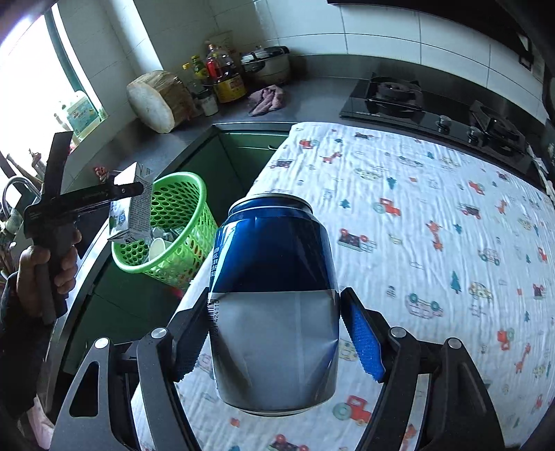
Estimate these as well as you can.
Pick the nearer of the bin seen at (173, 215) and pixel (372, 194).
Pixel (372, 194) is closer to the camera.
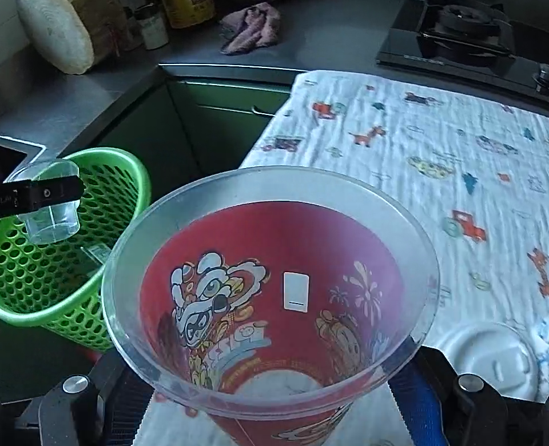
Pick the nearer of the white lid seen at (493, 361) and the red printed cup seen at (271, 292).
The red printed cup is closer to the camera.
